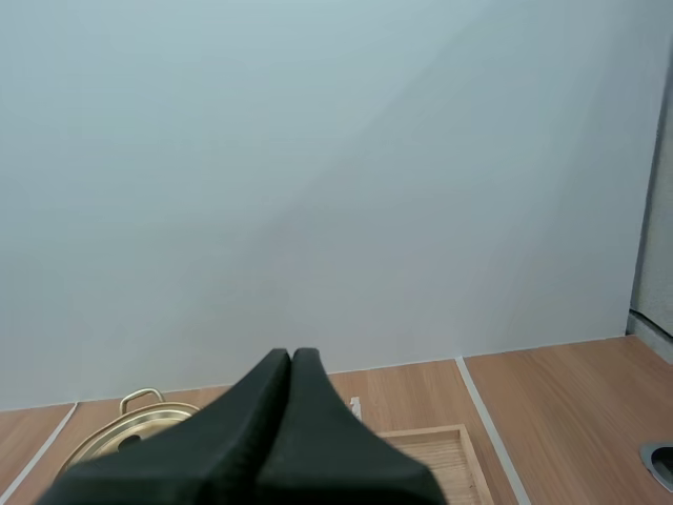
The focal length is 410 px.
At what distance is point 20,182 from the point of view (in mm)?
510

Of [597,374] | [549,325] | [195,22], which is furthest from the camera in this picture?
[549,325]

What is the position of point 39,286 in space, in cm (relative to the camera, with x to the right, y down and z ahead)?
(-43.0, 4.3, 57.4)

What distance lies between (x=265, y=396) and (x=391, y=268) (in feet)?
1.62

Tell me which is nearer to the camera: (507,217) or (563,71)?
(563,71)

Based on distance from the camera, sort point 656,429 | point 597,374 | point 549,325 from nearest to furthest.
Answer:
point 656,429, point 597,374, point 549,325

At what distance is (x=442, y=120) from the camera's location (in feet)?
1.60

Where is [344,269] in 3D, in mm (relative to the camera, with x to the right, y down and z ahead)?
(4, 19, 569)

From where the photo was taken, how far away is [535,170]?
51.6 cm

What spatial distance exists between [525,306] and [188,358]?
515mm

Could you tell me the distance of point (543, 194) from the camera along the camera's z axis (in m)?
0.53

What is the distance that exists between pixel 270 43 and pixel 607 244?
0.51 metres

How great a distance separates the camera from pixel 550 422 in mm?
495

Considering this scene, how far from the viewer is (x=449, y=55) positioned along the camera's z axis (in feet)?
1.50

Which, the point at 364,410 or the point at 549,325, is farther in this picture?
the point at 549,325

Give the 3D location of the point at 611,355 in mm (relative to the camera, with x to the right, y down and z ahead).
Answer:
(392, 143, 586)

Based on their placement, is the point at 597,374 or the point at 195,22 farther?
the point at 597,374

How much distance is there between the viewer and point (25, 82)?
460mm

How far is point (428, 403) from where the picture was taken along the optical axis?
55.5cm

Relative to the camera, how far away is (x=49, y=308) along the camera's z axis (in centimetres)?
59.0

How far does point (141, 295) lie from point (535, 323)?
58.2 cm

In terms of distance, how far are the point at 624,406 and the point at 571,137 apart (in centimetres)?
34.1

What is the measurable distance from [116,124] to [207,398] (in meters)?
0.41
